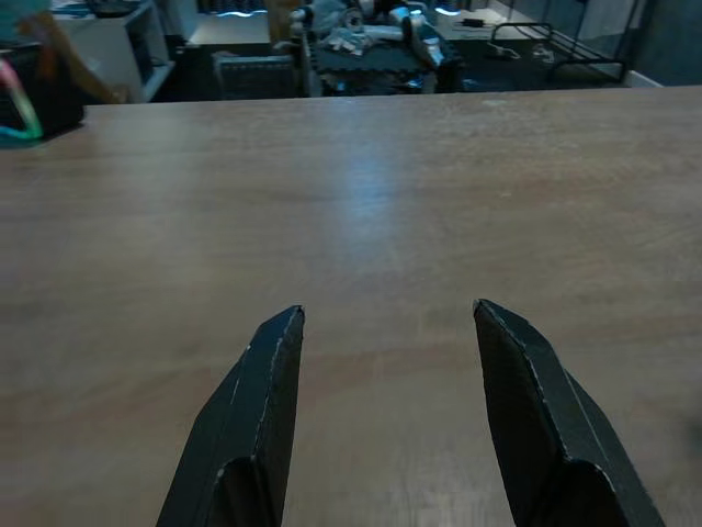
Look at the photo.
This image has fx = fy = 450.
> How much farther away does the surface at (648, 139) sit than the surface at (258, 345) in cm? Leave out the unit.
33.1
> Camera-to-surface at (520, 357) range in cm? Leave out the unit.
8.2
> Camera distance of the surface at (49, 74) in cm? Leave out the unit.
41.6
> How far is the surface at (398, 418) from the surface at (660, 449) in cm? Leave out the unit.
11.1
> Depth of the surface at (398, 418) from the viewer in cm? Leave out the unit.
20.3
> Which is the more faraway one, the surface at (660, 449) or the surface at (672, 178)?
surface at (672, 178)
